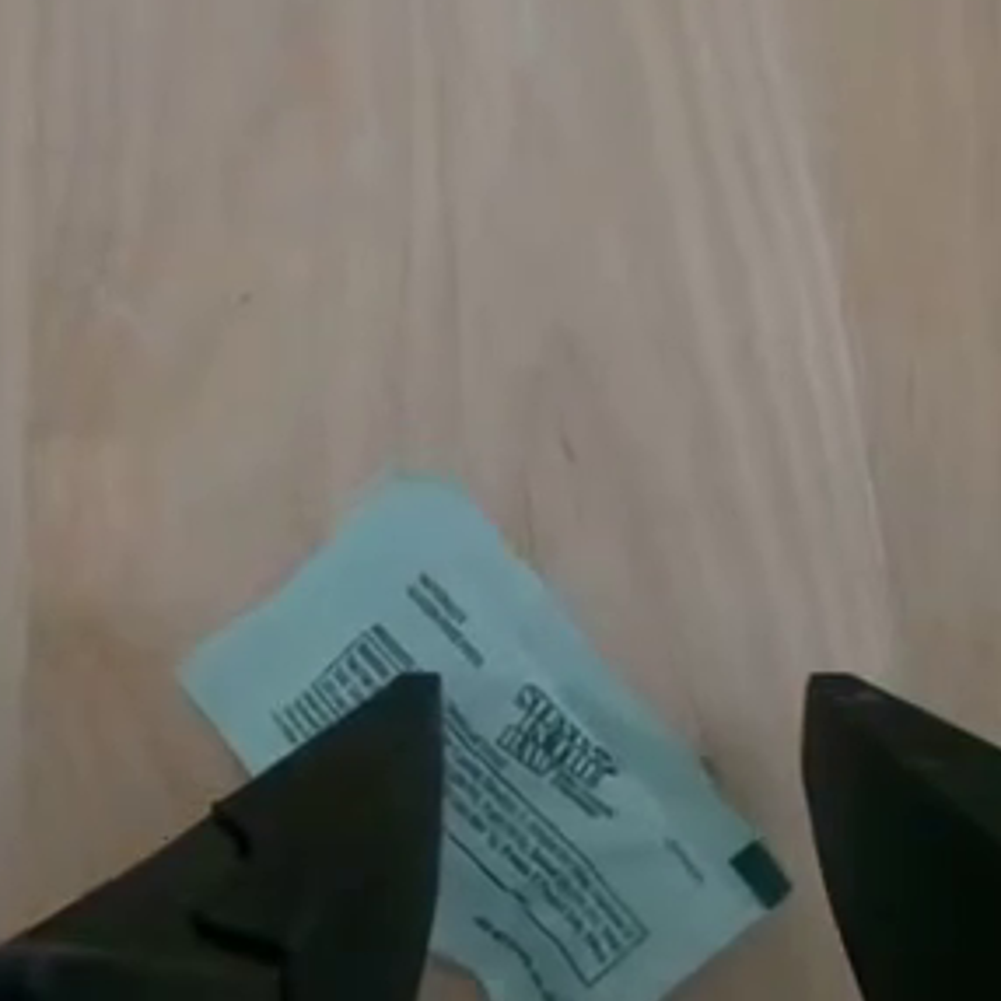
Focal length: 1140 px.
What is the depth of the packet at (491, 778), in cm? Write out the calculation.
Real size ≈ 5.8 cm
Opposite edges: (297, 569), (680, 983)
Size in the image = √((680 - 297)² + (983 - 569)²) = 564 px
Distance from the camera = focal length · real size / size in the image = 1140 · 5.8 / 564 = 11.7 cm
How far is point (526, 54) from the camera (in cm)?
14.0
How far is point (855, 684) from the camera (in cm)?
10.4
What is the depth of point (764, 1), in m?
0.147
